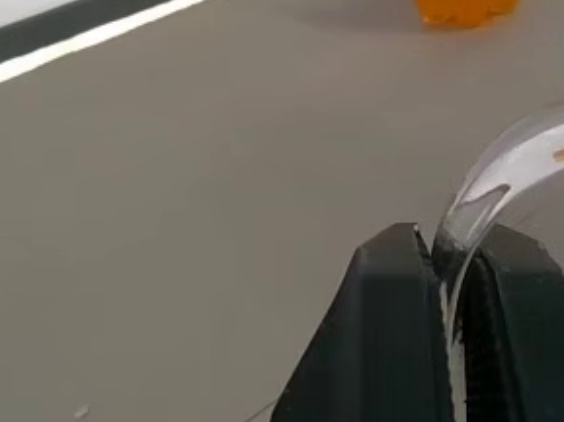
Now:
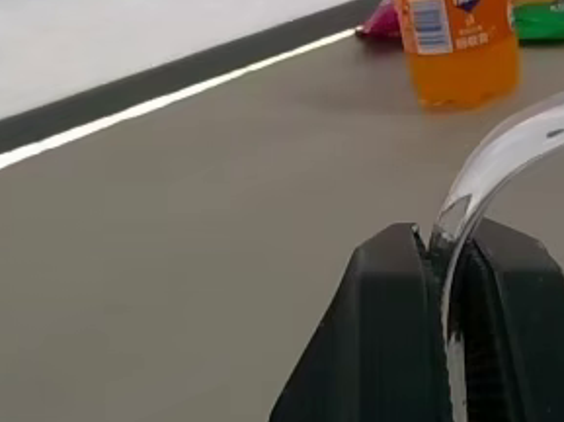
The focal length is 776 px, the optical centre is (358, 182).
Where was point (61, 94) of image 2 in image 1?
[39, 9]
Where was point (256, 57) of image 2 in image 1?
out of view
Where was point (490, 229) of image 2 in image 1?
on the gripper
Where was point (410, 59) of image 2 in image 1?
out of view
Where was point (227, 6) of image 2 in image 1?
out of view
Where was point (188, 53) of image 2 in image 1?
out of view
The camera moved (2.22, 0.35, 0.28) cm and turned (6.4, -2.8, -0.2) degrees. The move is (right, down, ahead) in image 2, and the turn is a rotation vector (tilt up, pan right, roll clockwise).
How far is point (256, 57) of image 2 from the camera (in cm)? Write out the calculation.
In image 1: out of view, so can't triangulate
Depth ~ 77.1 cm
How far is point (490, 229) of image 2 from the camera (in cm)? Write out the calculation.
In image 1: it moves with the camera, so can't triangulate
Depth ~ 8.8 cm
